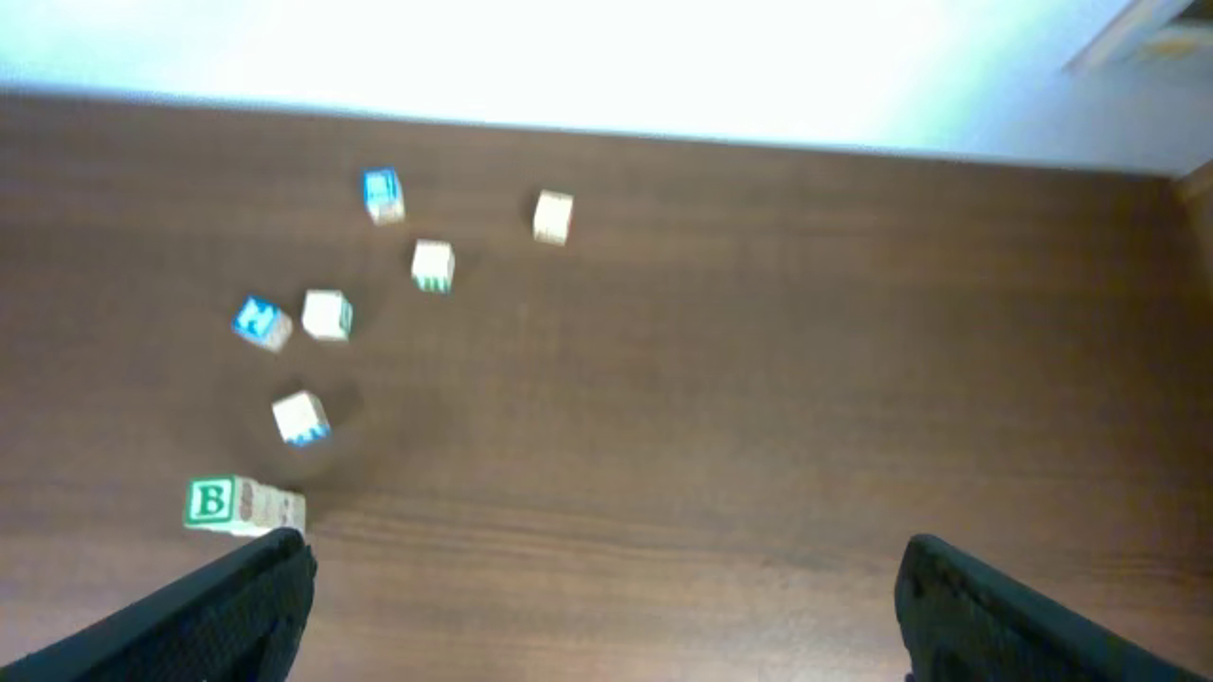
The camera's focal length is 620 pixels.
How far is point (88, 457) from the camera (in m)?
0.50
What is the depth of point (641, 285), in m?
0.59
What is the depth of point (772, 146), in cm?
65.0
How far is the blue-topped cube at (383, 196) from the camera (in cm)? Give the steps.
Actual size ≈ 4.9 cm
Edge pixels: (378, 169), (388, 221)
Size in pixels = sqrt((388 - 378)^2 + (221 - 169)^2) = 53 px
Depth = focal length * actual size / size in pixels = 620 * 4.9 / 53 = 57.3 cm
